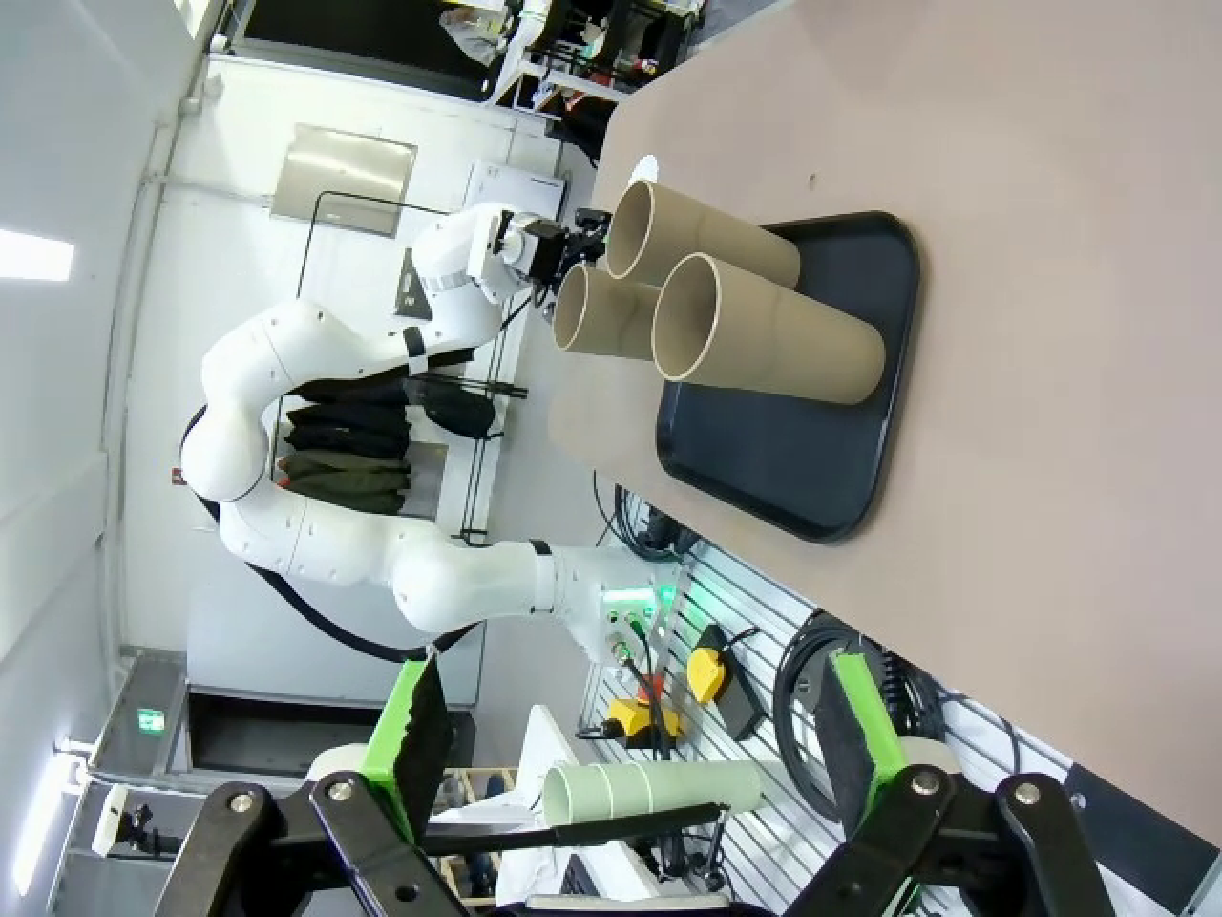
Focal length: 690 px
Input: Taking the camera as the origin, where is the tan tumbler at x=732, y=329? Express it as x, y, z in m along x right, y down, z forward.
Output: (0.073, -0.090, 0.412)
